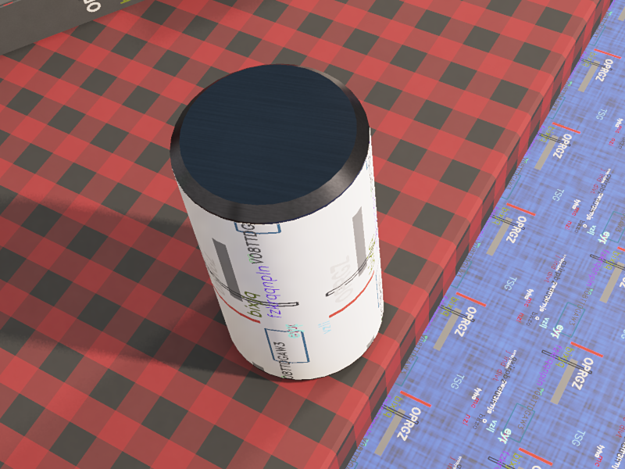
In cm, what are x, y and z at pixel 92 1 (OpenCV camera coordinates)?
(-11.4, -12.1, 53.3)

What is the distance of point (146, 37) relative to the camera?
20.93 inches

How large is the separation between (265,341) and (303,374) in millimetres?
28

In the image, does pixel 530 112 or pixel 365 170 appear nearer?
pixel 365 170

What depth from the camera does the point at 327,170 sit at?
1.054ft

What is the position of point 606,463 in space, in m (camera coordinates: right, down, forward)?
(0.340, 0.265, 1.185)

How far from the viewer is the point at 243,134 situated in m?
0.333

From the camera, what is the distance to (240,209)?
318 millimetres

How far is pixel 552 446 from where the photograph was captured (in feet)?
3.945

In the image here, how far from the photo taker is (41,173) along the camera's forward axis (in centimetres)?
48.9

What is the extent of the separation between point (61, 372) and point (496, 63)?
0.821 feet

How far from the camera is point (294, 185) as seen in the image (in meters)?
0.319

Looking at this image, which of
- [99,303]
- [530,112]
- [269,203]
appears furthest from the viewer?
[530,112]

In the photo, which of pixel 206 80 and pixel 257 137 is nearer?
pixel 257 137

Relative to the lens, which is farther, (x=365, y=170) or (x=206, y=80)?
(x=206, y=80)

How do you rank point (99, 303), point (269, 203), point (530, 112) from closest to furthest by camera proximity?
point (269, 203)
point (99, 303)
point (530, 112)

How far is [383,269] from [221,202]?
5.43 inches

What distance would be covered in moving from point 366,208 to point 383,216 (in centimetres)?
11.2

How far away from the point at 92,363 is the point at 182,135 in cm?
13.8

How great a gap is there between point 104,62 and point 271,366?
205mm

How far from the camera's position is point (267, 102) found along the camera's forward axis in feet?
1.112

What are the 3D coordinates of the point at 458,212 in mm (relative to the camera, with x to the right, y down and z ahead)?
(65, -10, 454)

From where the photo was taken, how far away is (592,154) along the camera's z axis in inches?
56.14
